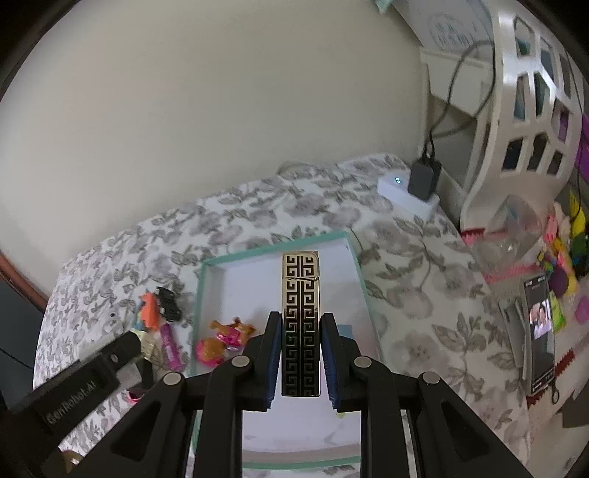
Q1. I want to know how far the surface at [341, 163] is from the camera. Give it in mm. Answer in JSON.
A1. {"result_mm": 485}

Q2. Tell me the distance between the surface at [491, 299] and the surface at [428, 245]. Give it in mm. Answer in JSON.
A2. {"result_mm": 136}

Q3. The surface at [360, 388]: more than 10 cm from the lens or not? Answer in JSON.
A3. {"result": false}

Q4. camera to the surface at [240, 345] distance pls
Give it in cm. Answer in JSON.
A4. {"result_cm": 25.9}

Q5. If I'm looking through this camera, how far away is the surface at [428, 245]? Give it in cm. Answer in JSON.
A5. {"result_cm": 31.8}

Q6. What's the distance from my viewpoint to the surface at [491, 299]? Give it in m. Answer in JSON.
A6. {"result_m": 0.240}

